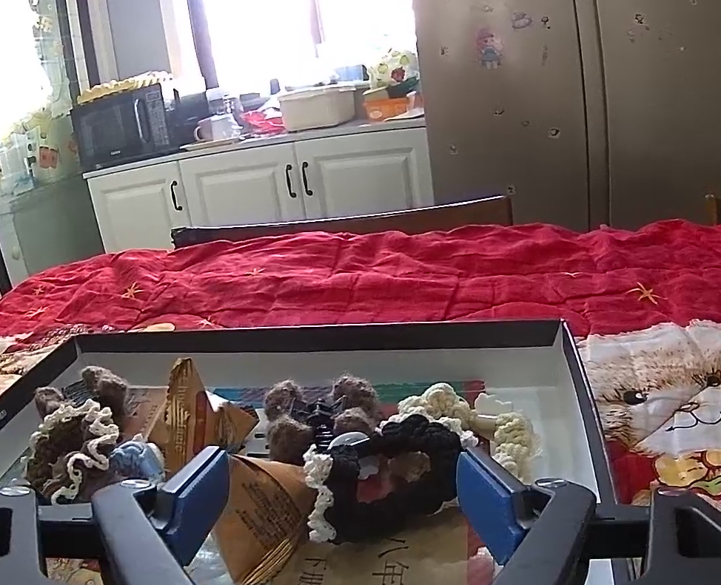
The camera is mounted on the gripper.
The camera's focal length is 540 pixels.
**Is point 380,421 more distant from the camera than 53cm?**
No.

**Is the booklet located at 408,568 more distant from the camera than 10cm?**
Yes.

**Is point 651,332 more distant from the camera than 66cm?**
No.

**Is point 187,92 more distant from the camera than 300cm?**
No.

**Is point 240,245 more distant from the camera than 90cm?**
No.

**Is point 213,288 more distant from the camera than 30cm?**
Yes.

